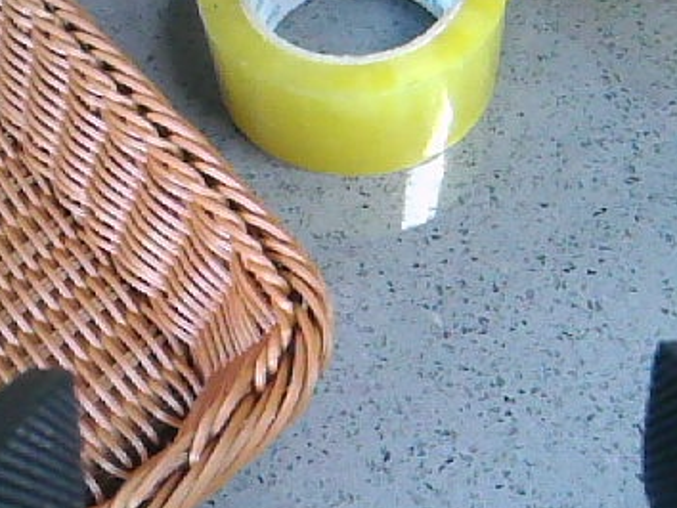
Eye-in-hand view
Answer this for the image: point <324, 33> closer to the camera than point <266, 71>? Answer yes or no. No
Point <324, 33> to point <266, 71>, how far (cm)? I get 7.5 cm.
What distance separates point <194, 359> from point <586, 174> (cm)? ~15.2 cm
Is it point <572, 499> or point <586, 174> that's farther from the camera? Point <586, 174> is further away.
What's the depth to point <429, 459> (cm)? The depth is 29.4 cm.
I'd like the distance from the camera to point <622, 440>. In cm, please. About 29.2 cm from the camera.
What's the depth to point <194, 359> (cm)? About 29.9 cm.
